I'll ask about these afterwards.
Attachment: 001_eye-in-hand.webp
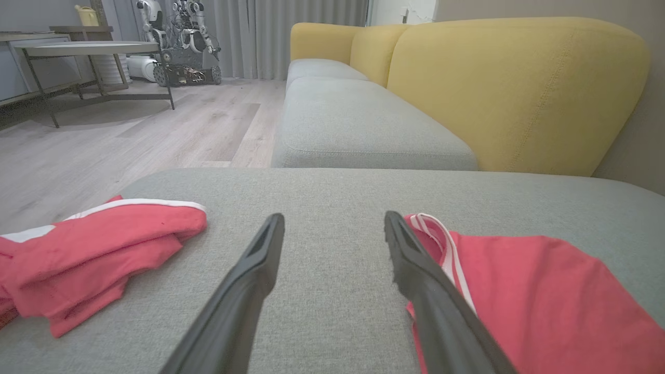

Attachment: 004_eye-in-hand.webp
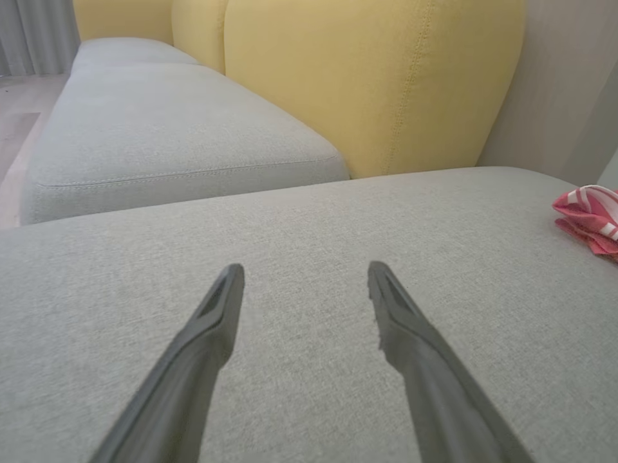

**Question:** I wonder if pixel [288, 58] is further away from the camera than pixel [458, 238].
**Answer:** yep

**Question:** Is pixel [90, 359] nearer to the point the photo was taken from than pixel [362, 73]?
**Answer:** yep

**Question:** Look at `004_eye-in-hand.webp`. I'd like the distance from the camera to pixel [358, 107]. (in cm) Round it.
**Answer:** 66 centimeters

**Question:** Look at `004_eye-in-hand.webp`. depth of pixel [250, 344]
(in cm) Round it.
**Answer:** 18 centimeters

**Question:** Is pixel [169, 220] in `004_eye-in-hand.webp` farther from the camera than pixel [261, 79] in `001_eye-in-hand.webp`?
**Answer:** nope

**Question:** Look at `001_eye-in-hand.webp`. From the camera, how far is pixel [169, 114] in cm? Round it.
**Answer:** 187 centimeters

